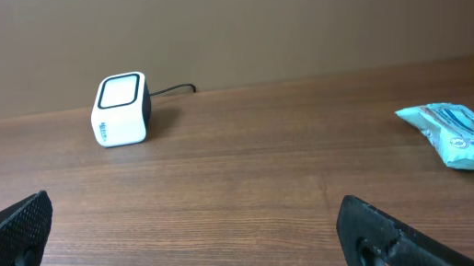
Please tell me the depth of the green packet at pixel [451, 126] as seen from the camera. Round it. Around 34 centimetres
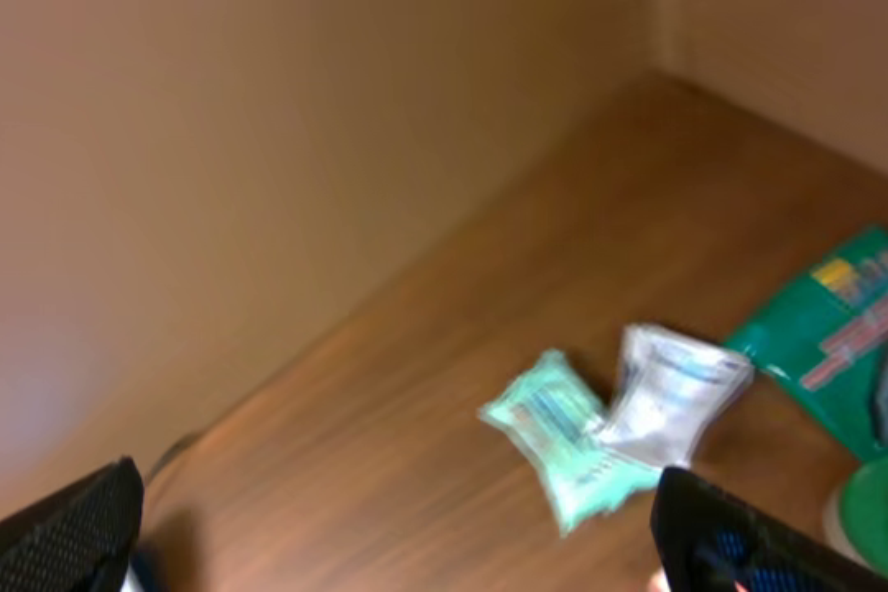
Please tell me the depth of the green packet at pixel [834, 337] as seen from the camera. Round it. Around 38 centimetres
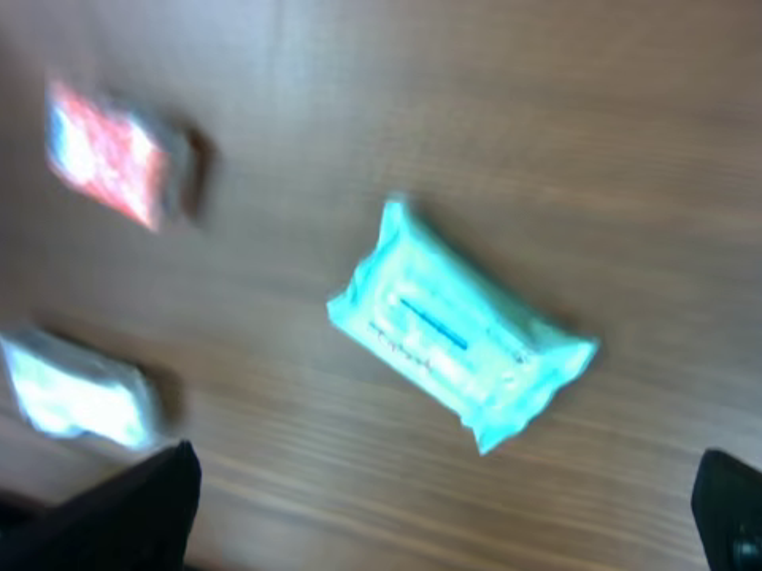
Please tell me the depth of the green packet at pixel [421, 308] as seen from the camera. Round it. Around 27 centimetres
